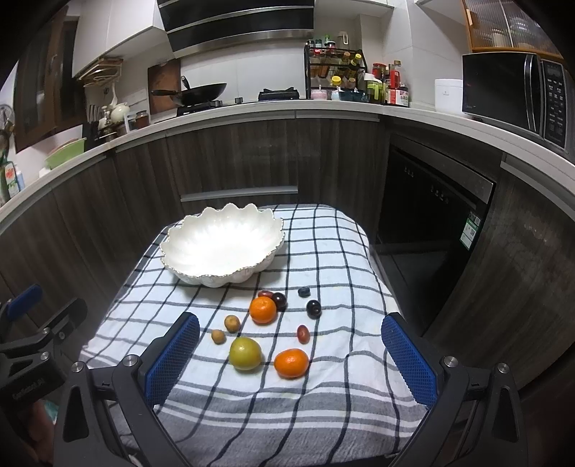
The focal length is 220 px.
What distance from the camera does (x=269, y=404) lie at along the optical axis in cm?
23.1

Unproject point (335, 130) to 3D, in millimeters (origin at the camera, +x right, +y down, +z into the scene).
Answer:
(184, -483, 805)

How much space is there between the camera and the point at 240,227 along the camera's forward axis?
1.863 feet

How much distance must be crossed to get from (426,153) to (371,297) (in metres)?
0.485

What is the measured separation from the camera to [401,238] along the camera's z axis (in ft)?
2.618

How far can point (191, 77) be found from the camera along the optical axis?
1.024m

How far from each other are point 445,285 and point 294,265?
17.09 inches

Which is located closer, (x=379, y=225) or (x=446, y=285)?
(x=446, y=285)

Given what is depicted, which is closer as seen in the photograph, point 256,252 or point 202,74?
point 256,252

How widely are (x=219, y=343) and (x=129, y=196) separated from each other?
108.7cm

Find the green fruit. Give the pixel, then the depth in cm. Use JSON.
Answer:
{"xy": [245, 353], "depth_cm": 26.0}

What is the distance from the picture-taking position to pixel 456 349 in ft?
1.357

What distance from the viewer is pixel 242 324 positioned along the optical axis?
0.348 m

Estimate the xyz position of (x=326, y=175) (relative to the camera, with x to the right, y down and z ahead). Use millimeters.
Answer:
(157, -319, 928)

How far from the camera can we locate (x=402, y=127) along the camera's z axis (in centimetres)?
64.8

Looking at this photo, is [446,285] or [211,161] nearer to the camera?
[446,285]

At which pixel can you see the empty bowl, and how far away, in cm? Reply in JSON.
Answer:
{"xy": [187, 230], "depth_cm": 51.7}

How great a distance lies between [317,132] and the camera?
813 millimetres

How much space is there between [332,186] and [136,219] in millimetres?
1083
